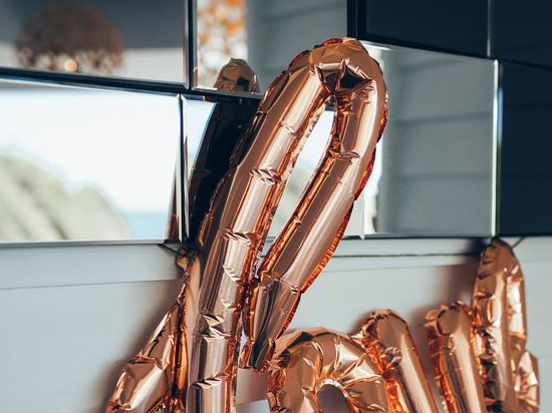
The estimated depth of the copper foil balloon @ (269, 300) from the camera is 145.2 cm.
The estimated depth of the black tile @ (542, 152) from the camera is 185.8 cm.
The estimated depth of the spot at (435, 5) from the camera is 168.8 cm.
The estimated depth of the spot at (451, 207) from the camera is 174.5 cm.
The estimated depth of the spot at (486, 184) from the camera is 178.4 cm.
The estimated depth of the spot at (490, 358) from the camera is 172.3 cm.
